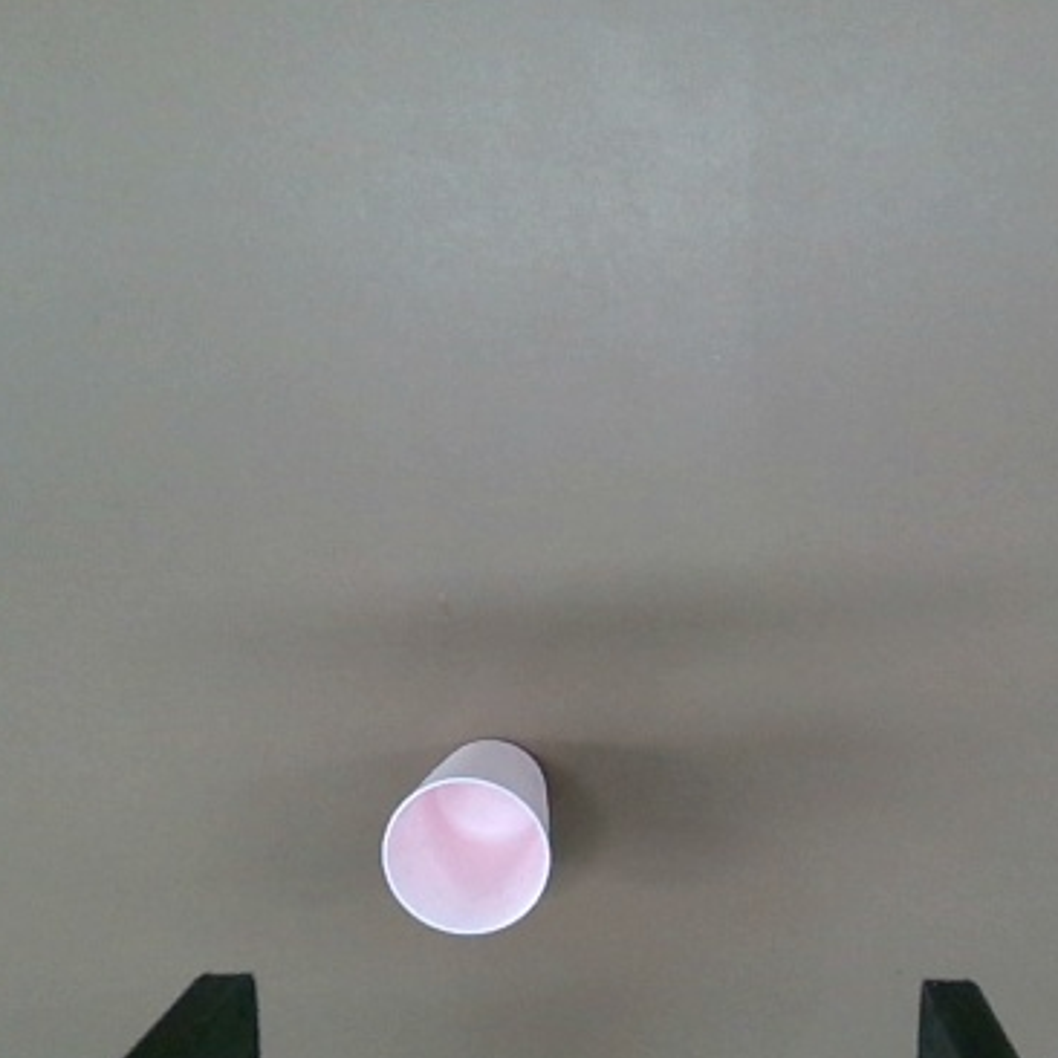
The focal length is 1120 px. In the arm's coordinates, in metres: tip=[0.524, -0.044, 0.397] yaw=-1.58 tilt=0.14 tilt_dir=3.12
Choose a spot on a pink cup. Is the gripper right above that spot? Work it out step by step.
Pink cup: pixel (466, 857)
Spot straight below the gripper: (645, 521)
Gap right in the image: about -0.093 m
Gap up in the image: about -0.163 m
Image right, in the arm's axes = (cos(yaw), sin(yaw)) = (cos(-1.58), sin(-1.58)) = (-0.009, -1.000)
Image up, in the arm's axes = (-sin(yaw), cos(yaw)) = (1.000, -0.009)
Move = gap right * image right + gap up * image up = -0.093 * (-0.009, -1.000) + (-0.163) * (1.000, -0.009) = (-0.162, 0.094) m
Goal = tip + move = (0.524, -0.044) + (-0.162, 0.094) = (0.362, 0.050) m
Length of the move = sqrt((-0.162)^2 + 0.094^2) = 0.187 m
Lined up (within 0.02 m)? 0.187 >= 0.02, so no
